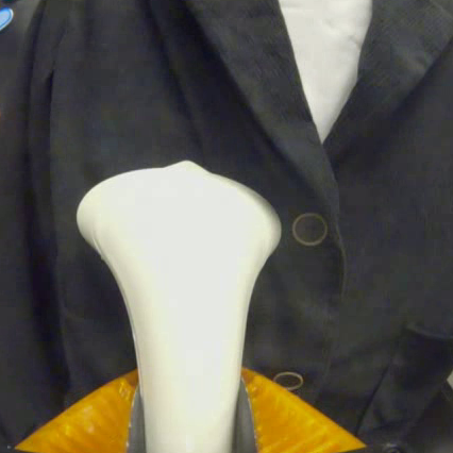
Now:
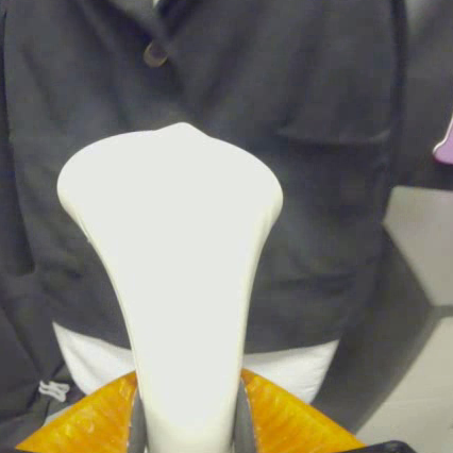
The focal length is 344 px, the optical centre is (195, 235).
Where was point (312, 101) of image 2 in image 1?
[449, 275]
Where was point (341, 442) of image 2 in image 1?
on the gripper
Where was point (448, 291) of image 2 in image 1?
out of view
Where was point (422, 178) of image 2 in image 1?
hidden
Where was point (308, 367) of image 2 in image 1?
out of view
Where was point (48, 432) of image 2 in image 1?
on the gripper
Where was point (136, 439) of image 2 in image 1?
on the gripper
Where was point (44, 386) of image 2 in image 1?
out of view
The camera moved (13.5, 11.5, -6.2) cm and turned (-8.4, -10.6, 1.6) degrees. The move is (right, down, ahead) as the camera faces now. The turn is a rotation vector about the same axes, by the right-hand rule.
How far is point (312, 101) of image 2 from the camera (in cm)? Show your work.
Match in image 1: (449, 275)
Lens distortion: too large to triangulate
Depth by eye ≈ 22.7 cm
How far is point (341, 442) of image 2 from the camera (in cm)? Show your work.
Match in image 1: it moves with the camera, so can't triangulate
Depth by eye ≈ 7.6 cm
